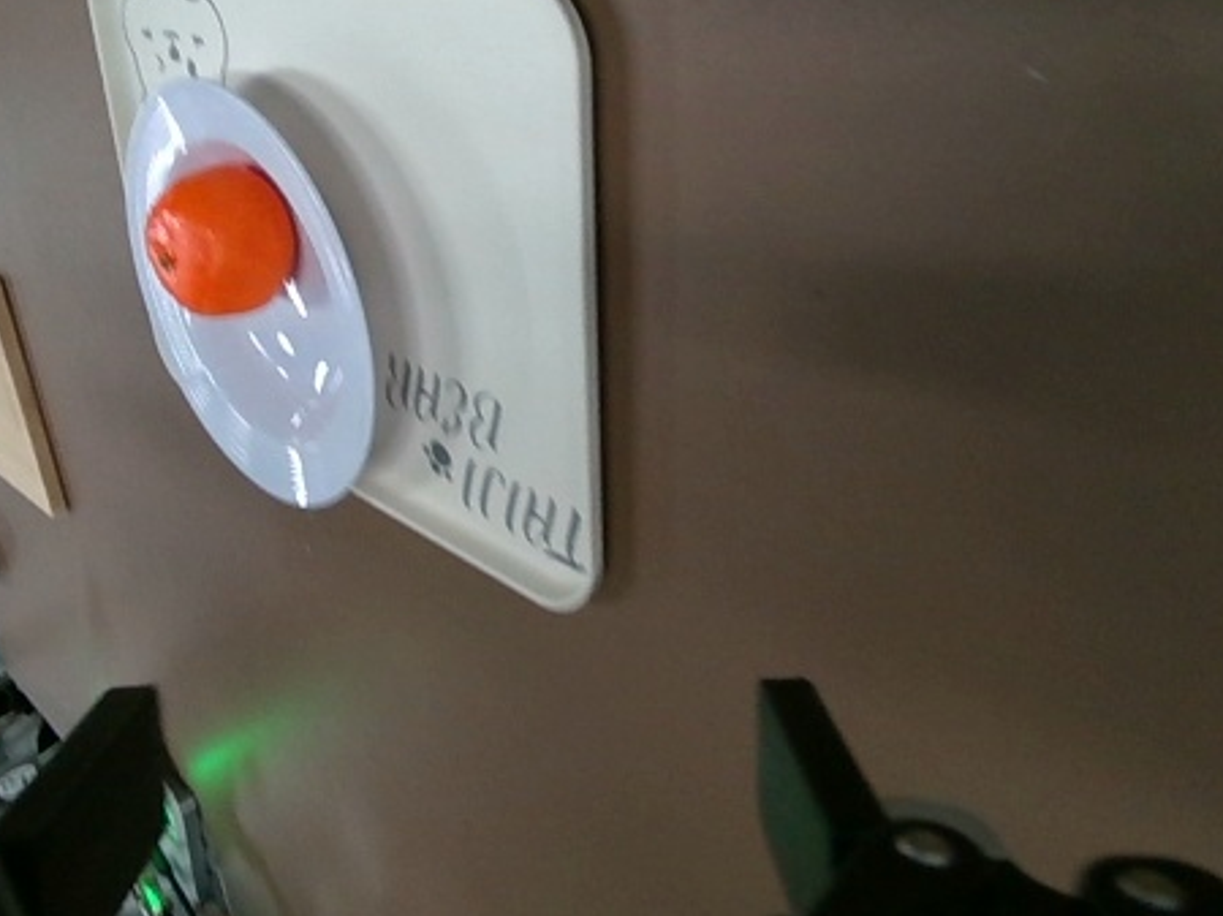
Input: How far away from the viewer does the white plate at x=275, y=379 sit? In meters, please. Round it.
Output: Roughly 0.58 m.
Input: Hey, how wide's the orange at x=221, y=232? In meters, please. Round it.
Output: Roughly 0.07 m.
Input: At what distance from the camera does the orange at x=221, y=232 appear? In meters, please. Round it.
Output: Roughly 0.49 m.
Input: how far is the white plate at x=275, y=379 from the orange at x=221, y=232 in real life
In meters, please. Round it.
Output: Roughly 0.11 m.
